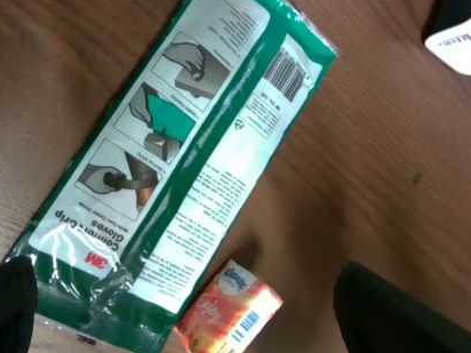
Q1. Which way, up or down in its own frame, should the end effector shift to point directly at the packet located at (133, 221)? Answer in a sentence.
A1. Move the gripper down.

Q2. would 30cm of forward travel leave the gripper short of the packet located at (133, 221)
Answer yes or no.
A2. No

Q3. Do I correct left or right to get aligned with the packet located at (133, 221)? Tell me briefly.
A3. Left, judging by the image.

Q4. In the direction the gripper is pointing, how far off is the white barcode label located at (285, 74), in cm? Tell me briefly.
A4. 23.2cm ahead.

